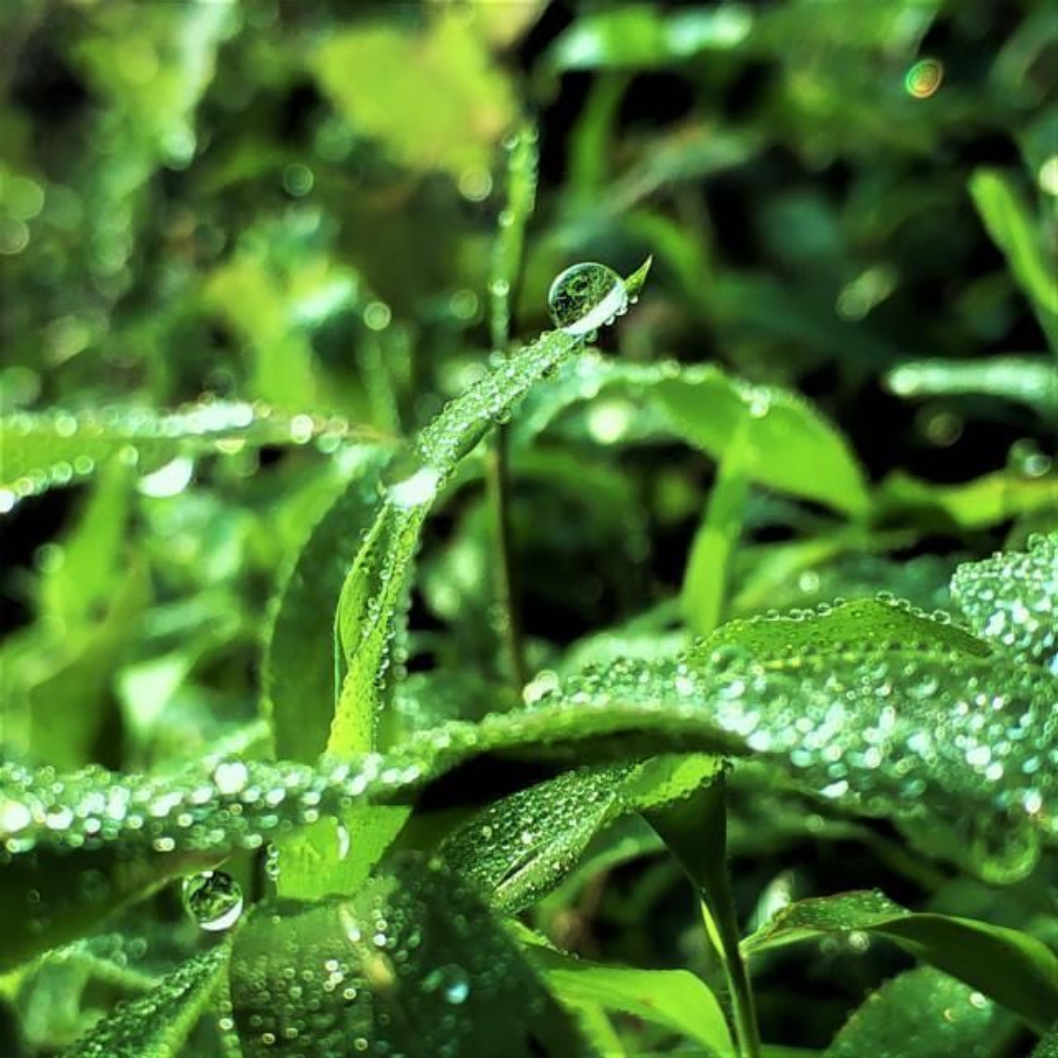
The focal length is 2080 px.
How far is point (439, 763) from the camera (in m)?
0.06
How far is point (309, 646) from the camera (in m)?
0.08
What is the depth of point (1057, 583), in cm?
6.6
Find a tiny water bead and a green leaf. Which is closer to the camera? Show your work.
Tiny water bead: at (586, 297), depth ≈ 7.7 cm
Green leaf: at (722, 425), depth ≈ 9.8 cm
Comparison: 7.7 < 9.8
Answer: tiny water bead
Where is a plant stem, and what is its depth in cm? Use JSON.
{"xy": [500, 347], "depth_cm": 8.9}
